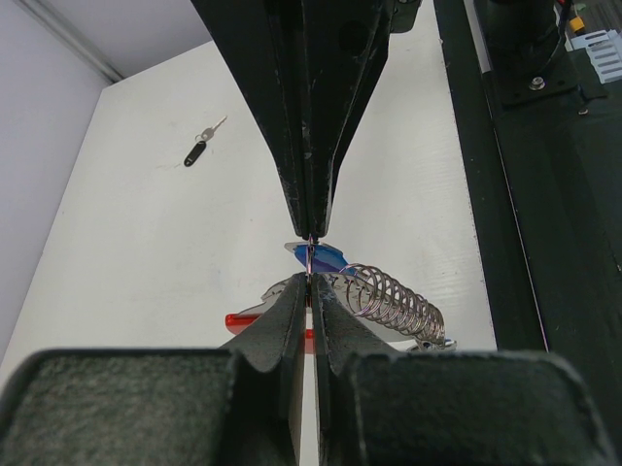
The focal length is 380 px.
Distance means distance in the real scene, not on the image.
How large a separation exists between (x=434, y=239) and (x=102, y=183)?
585 millimetres

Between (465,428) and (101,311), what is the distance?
600mm

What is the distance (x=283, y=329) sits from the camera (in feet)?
0.300

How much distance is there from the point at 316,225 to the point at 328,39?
68mm

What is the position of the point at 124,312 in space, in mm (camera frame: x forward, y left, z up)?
(517, 257, -100)

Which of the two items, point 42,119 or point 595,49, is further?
point 42,119

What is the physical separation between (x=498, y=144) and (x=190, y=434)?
1.414ft

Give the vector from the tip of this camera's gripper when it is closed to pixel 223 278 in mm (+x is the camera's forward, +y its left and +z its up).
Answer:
(321, 110, -31)

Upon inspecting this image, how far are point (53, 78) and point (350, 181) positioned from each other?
67.2cm

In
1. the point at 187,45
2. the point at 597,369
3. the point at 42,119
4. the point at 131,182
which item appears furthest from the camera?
the point at 187,45

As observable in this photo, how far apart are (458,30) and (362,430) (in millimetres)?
562

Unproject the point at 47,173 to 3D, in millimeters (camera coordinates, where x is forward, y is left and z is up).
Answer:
(699, 493, 122)

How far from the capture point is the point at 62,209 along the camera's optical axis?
0.691 meters

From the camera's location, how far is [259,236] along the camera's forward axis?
474mm

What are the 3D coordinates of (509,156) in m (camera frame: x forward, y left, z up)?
(0.380, -0.197, 0.083)

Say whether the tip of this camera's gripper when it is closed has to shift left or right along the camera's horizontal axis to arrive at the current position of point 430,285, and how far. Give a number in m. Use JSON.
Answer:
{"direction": "right", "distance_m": 0.113}

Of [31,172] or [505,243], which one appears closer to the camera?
[505,243]

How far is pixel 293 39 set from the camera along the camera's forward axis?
0.100m

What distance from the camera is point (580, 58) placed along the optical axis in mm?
388

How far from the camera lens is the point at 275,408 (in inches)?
2.05

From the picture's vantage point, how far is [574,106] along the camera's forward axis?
0.371 m

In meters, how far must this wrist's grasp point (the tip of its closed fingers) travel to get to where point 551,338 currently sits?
0.254

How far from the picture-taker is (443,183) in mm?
401

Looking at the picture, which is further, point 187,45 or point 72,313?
point 187,45

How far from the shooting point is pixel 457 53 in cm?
46.7

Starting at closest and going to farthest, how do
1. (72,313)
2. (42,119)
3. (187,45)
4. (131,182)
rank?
(72,313) → (131,182) → (42,119) → (187,45)

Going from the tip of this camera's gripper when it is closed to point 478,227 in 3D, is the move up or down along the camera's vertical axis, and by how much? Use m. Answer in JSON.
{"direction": "up", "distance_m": 0.028}
